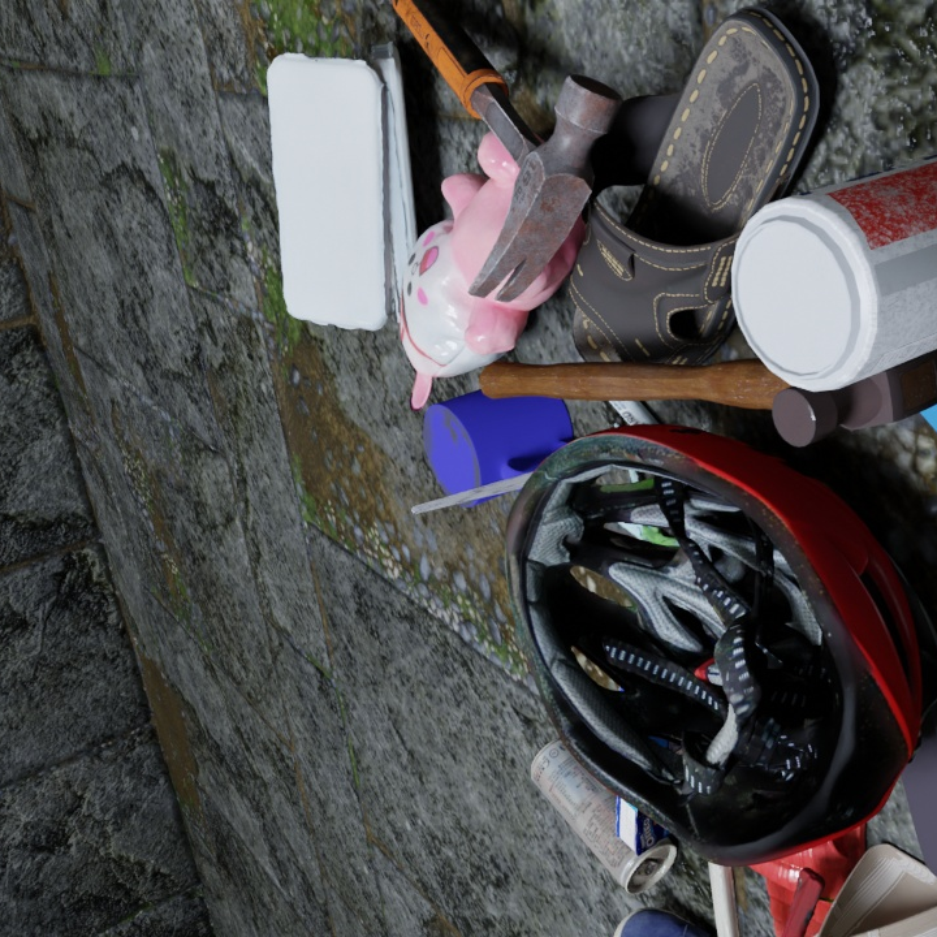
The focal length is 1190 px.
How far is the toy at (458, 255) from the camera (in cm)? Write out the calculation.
Edges: (489, 132), (415, 410)
True size ≈ 20.1 cm
Size in the image = √((489 - 415)² + (410 - 132)²) = 288 px
Distance = focal length · true size / size in the image = 1190 · 20.1 / 288 = 83.1 cm
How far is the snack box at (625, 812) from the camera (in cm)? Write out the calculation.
Edges: (620, 652), (631, 849)
True size ≈ 13.8 cm
Size in the image = √((631 - 620)² + (849 - 652)²) = 197 px
Distance = focal length · true size / size in the image = 1190 · 13.8 / 197 = 83.4 cm
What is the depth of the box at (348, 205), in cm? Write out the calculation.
Edges: (332, 58), (356, 330)
True size ≈ 20.9 cm
Size in the image = √((356 - 332)² + (330 - 58)²) = 273 px
Distance = focal length · true size / size in the image = 1190 · 20.9 / 273 = 91.1 cm
